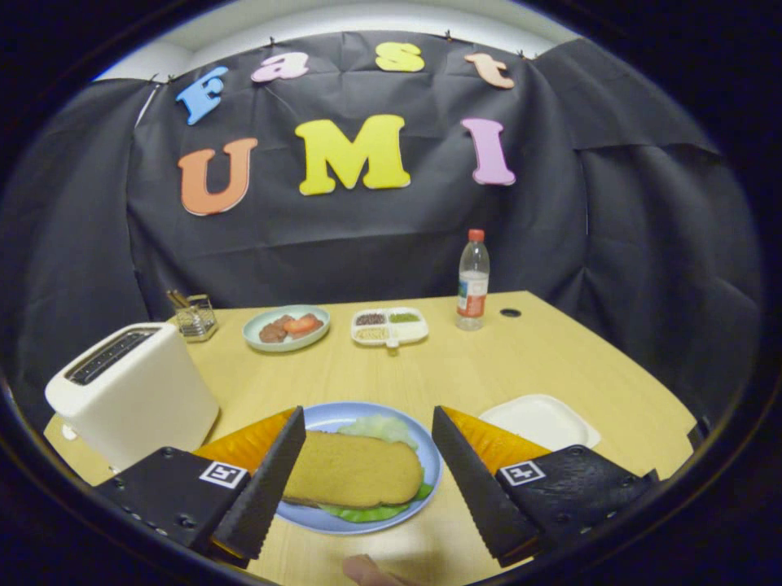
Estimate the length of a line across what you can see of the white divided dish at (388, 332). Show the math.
Actual size ≈ 16.1 cm
Opposite edges: (351, 330), (427, 324)
Size in the image = √((427 − 351)² + (330 − 324)²) = 76 px
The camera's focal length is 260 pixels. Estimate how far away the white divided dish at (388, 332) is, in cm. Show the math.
Depth = focal length × actual size ÷ size in the image = 260 × 16.1 ÷ 76 = 55.1 cm
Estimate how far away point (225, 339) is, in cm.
55.1
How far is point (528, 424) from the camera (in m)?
0.251
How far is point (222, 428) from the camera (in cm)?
27.1
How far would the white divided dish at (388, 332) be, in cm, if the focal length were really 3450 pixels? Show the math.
Depth = focal length × actual size ÷ size in the image = 3450 × 16.1 ÷ 76 = 730.9 cm
